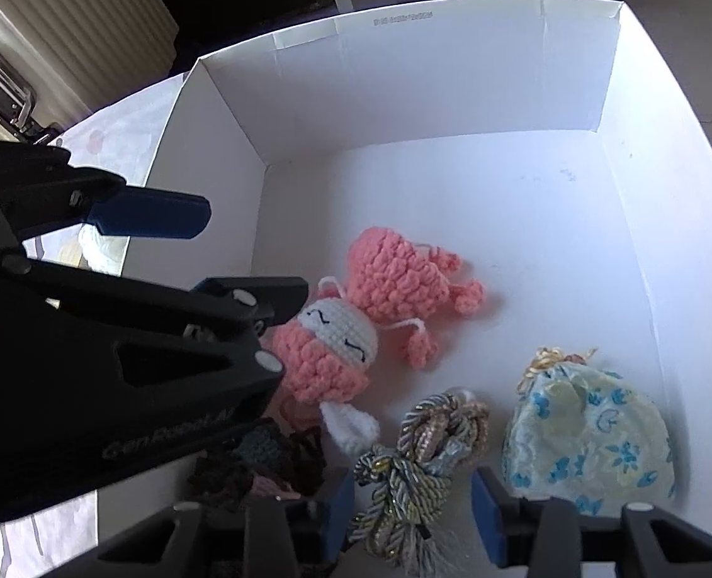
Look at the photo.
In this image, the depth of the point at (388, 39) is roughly 24.6 centimeters.
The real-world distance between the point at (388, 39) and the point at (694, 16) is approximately 63.9 centimeters.
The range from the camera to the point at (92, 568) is 5.7 centimeters.
